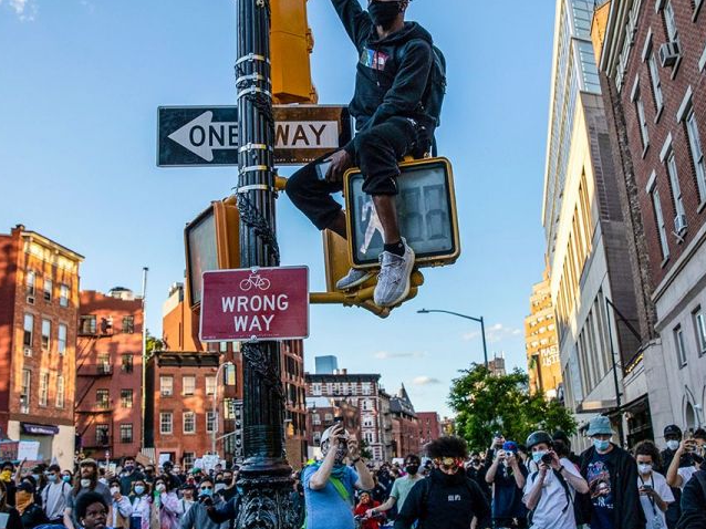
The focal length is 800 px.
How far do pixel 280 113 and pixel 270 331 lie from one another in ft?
4.90

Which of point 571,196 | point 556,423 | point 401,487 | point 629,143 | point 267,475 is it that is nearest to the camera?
point 267,475

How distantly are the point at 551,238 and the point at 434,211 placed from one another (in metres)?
77.2

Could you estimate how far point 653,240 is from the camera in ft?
97.7

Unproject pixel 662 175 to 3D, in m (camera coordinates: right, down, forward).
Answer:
(10.05, -2.92, 26.74)

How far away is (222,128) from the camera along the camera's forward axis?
486 cm

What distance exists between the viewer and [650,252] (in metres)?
31.0

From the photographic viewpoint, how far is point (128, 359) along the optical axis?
2582 inches

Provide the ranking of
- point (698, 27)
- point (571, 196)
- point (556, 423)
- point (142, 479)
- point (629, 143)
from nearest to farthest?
point (142, 479), point (698, 27), point (629, 143), point (556, 423), point (571, 196)

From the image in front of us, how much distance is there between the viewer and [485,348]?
38506 mm

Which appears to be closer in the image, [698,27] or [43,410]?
[698,27]

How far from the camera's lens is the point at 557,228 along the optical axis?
70456 mm

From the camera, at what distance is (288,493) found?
4024 millimetres

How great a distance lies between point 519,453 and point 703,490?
5.17 metres

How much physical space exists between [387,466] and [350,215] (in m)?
24.8

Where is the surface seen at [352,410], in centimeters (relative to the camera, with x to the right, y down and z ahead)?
(-1, 144, 804)

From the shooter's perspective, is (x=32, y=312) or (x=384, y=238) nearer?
(x=384, y=238)

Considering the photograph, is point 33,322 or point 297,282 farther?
point 33,322

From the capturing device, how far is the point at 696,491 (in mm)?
4952

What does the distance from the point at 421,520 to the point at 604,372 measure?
40.6 meters

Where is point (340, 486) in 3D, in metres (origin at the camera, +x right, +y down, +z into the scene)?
(-0.13, 2.12, 7.78)

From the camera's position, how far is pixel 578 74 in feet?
151

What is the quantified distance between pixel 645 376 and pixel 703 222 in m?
11.0
